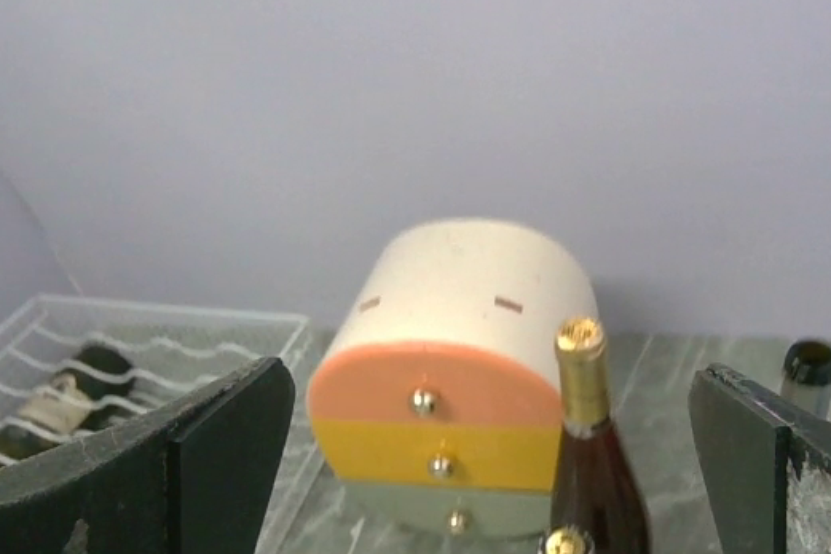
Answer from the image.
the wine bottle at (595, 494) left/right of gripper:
Right.
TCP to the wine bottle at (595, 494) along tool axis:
4 inches.
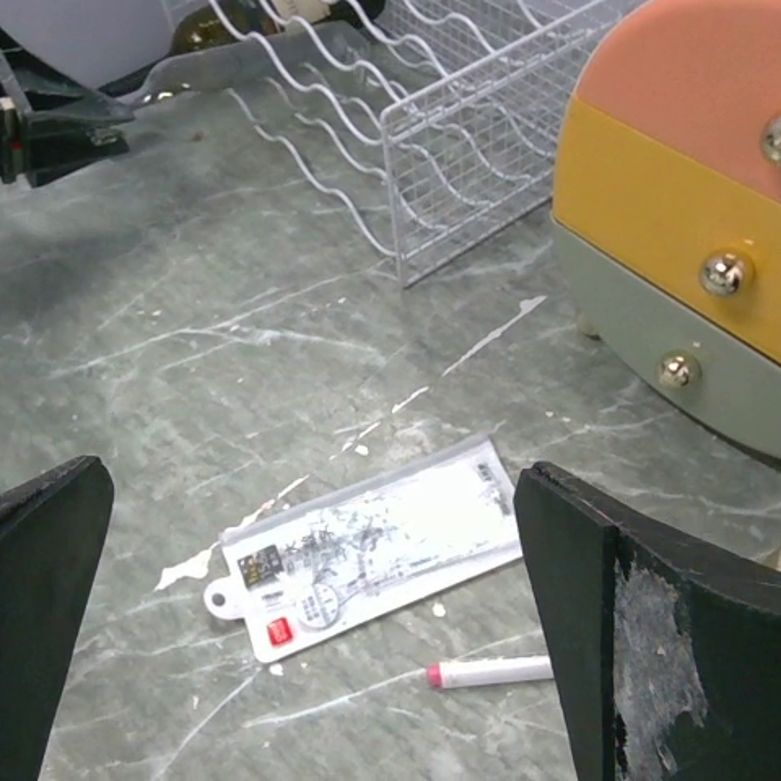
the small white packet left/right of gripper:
Right.
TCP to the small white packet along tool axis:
5 inches.
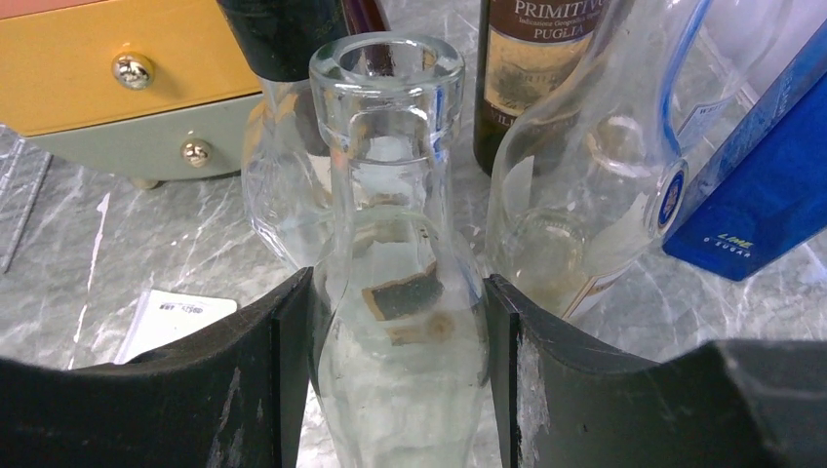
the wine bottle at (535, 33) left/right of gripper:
Right.
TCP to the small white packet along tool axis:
3 inches.
